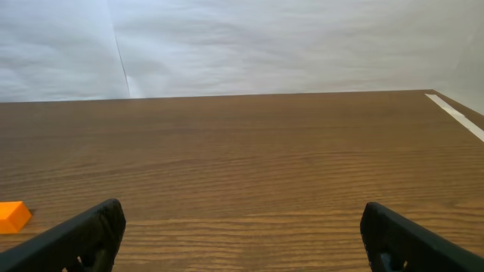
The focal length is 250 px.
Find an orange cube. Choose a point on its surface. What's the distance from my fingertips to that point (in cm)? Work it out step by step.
Where the fingertips would meet: at (243, 212), depth: about 9.8 cm
Orange cube: at (13, 215), depth: about 28.5 cm
Ahead = object depth - fingertip depth = 28.5 - 9.8 = 18.7 cm
Right of the fingertips: about -26.6 cm
Down from the fingertips: about 6.1 cm
Straight-line distance = sqrt(ahead^2 + right^2 + down^2) = sqrt(18.7^2 + (-26.6)^2 + 6.1^2) = 33.1 cm
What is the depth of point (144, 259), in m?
0.262
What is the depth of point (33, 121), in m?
0.520
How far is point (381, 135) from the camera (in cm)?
45.9
